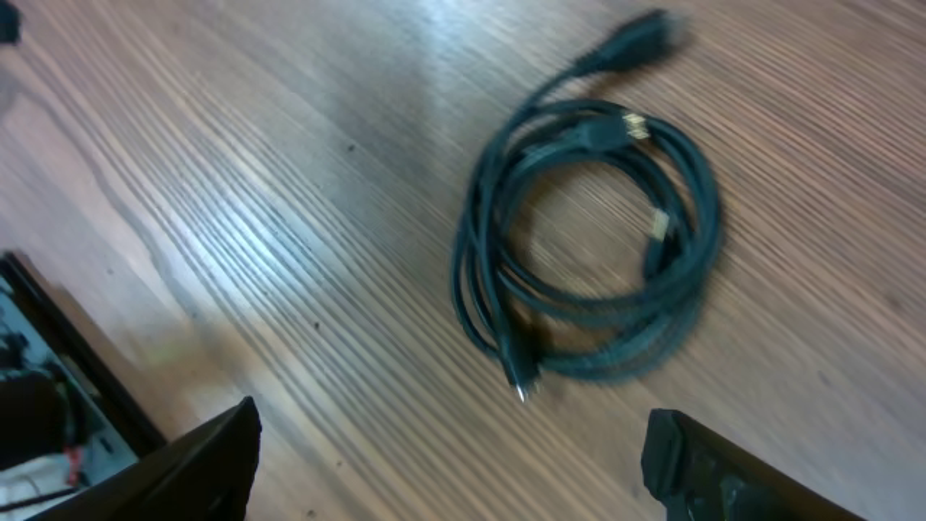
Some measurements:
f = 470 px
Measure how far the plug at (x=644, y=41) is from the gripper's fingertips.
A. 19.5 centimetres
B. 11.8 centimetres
A. 19.5 centimetres
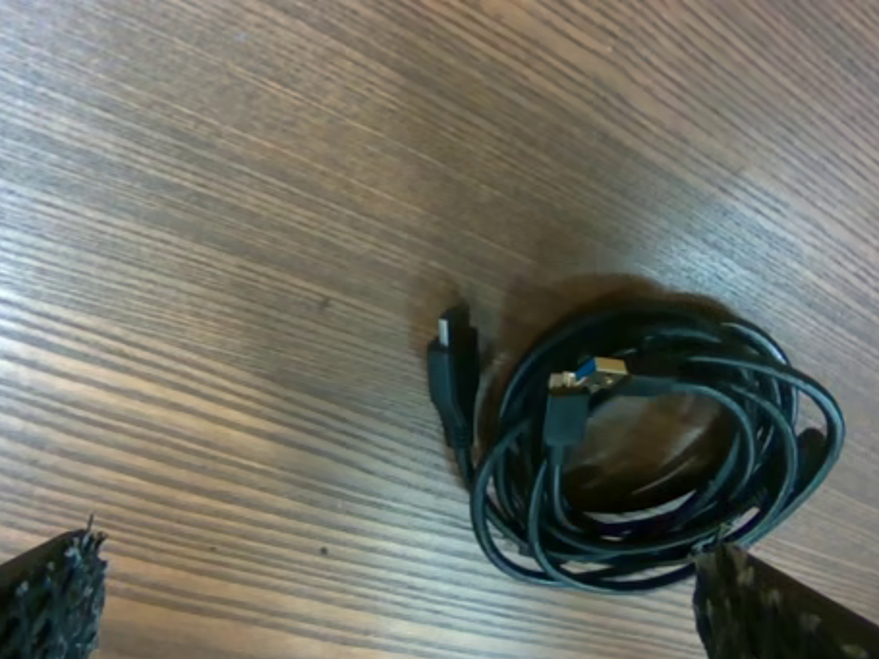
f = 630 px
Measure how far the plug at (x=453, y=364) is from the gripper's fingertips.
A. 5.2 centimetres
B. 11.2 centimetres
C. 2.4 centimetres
B. 11.2 centimetres
